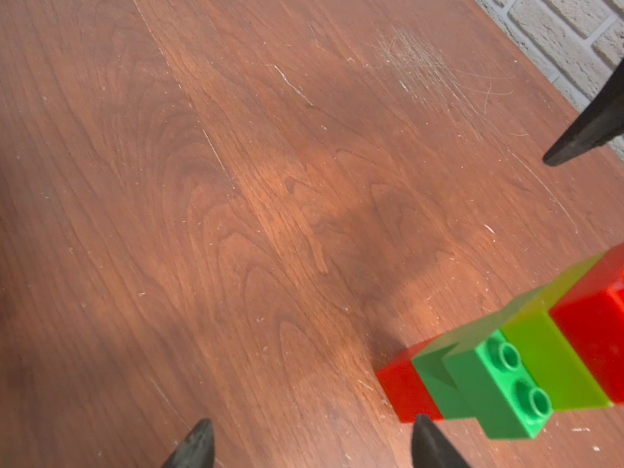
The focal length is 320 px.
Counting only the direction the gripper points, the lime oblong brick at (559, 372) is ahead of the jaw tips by 15 millimeters.
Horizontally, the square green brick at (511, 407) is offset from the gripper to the right.
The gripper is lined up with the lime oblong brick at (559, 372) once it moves 81 millimeters right and 4 millimeters up.
